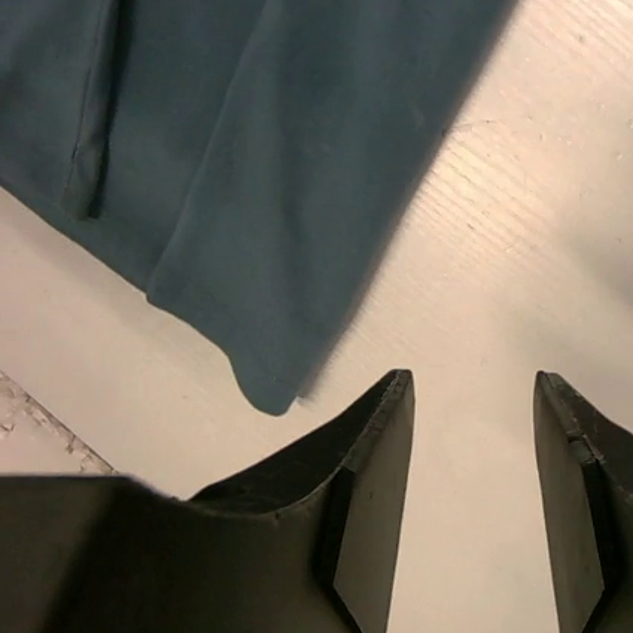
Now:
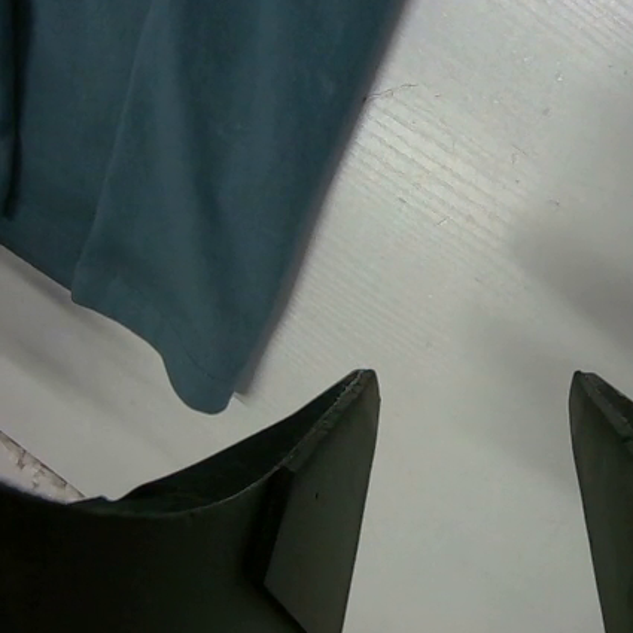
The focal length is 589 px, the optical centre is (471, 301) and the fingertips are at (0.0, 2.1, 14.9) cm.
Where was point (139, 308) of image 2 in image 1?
[210, 312]
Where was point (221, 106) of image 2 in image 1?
[312, 130]
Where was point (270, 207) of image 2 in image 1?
[348, 226]
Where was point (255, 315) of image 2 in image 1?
[325, 325]
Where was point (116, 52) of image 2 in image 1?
[212, 73]
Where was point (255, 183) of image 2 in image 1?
[337, 203]
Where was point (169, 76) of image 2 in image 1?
[264, 100]
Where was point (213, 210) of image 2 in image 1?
[294, 226]
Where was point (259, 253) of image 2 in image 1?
[334, 268]
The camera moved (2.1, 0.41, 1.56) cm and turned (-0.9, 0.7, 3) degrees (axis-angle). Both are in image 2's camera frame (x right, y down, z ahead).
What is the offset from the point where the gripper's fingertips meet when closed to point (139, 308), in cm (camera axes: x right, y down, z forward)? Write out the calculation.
Same point in image 1: (210, 312)
Lens distortion: small
Without the rotation = (210, 312) rotated by (0.9, -0.7, -3) degrees = (202, 317)
Shift in x = 202 - 139 = 63 px
Pixels from centre = 202 - 471 = -269 px
Depth = (focal length * move right - pixels from centre * move ahead) / shift = (589 * 2.1 - (-269) * 1.56) / 63 = (1236.9 - (-419.64)) / 63 = 1656.54 / 63 = 26.3 cm
Right of the camera: about -15.0 cm
Down from the camera: about 0.3 cm
From the fingertips = (right, down, depth) - fingertips = (-15.0, 0.3, 26.3) - (0.0, 2.1, 14.9) = (-15.0, -1.8, 11.4) cm
Between the fingers? no
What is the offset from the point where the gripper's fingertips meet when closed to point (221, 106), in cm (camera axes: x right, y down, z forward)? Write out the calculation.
Same point in image 1: (312, 130)
Lens distortion: small
Without the rotation = (312, 130) rotated by (0.9, -0.7, -3) degrees = (294, 128)
Shift in x = 294 - 221 = 73 px
Pixels from centre = 294 - 471 = -177 px
Depth = (focal length * move right - pixels from centre * move ahead) / shift = (589 * 2.1 - (-177) * 1.56) / 73 = (1236.9 - (-276.12)) / 73 = 1513.02 / 73 = 20.7 cm
Right of the camera = (x - centre x) * depth / focal length = (221 - 471) * 20.7 / 589 = -8.8 cm
Down from the camera = (y - centre y) * depth / focal length = (106 - 301) * 20.7 / 589 = -6.9 cm
From the fingertips = (right, down, depth) - fingertips = (-8.8, -6.9, 20.7) - (0.0, 2.1, 14.9) = (-8.8, -9.0, 5.8) cm
Between the fingers? no
